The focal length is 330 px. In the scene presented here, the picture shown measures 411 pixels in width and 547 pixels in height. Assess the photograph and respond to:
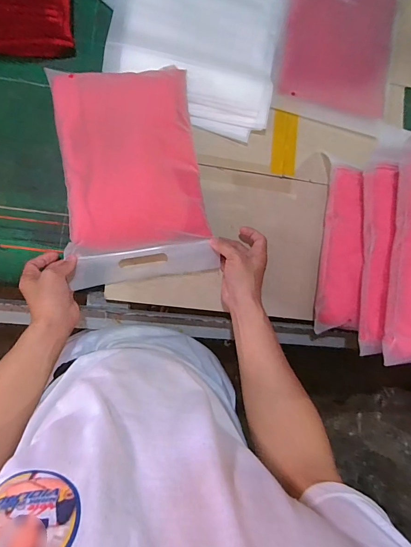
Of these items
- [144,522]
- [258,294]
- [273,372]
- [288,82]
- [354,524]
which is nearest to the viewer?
[144,522]

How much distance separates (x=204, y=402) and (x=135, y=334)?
0.185 m

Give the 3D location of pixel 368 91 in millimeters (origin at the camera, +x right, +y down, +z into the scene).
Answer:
(319, -362, 658)

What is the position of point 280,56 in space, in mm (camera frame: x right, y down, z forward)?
(141, -417, 618)

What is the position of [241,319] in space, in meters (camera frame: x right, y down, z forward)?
(0.050, 0.066, 0.491)

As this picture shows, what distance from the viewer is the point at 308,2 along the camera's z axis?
24.91 inches

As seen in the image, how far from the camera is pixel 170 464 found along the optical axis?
0.291 m

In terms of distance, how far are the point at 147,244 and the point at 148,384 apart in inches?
8.43

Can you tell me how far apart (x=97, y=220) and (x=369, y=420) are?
1546mm

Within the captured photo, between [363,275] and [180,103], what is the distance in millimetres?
399

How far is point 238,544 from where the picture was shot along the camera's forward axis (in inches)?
8.58

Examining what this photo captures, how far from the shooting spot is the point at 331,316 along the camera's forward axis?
1.914 feet

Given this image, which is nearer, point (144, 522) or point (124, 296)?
point (144, 522)

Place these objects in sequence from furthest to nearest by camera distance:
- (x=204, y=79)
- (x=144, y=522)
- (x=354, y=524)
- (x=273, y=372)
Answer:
(x=204, y=79) → (x=273, y=372) → (x=354, y=524) → (x=144, y=522)

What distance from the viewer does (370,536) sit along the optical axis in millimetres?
291

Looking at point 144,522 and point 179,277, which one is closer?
point 144,522

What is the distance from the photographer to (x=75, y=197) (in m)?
0.473

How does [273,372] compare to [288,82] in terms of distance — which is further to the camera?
[288,82]

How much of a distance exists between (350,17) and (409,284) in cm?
56.1

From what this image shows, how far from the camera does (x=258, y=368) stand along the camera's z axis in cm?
46.5

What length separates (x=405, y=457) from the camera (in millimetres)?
1495

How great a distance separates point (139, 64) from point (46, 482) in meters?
0.589

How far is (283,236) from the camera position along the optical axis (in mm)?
618
